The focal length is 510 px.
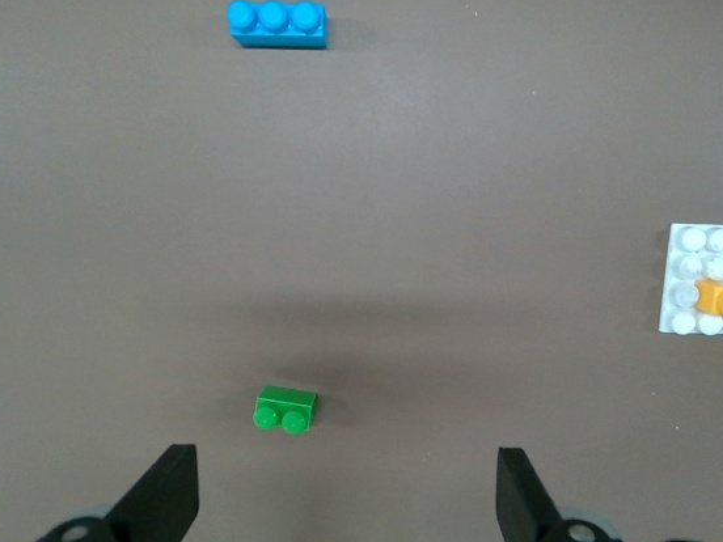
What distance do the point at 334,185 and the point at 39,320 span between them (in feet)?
1.262

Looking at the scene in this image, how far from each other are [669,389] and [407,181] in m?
0.400

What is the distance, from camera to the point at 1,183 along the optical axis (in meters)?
0.586

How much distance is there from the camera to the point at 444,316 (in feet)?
1.929

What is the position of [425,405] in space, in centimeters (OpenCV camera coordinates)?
(7.6, 16.1, 60.7)

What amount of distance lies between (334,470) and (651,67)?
589mm

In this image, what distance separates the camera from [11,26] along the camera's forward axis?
556 millimetres

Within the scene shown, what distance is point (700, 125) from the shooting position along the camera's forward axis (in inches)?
21.23

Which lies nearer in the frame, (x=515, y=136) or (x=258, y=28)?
(x=258, y=28)

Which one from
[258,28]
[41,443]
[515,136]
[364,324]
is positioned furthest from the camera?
[41,443]

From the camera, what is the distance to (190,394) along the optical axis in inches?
24.33

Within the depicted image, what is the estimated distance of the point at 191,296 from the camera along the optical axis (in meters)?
0.597

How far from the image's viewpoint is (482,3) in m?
0.529

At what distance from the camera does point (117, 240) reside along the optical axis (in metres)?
0.590

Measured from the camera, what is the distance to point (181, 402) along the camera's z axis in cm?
62.0

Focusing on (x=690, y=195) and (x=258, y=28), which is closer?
(x=258, y=28)

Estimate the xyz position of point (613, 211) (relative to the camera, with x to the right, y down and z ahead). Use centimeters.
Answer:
(28.5, -6.7, 56.0)

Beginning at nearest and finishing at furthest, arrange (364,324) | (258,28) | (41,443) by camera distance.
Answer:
(258,28) < (364,324) < (41,443)

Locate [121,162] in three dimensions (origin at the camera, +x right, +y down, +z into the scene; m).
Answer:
(-0.269, -0.121, 0.576)

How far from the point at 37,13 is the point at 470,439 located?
26.86 inches

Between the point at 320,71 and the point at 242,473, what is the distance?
48.4cm

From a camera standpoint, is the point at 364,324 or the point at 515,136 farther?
the point at 364,324

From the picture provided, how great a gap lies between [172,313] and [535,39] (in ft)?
1.671
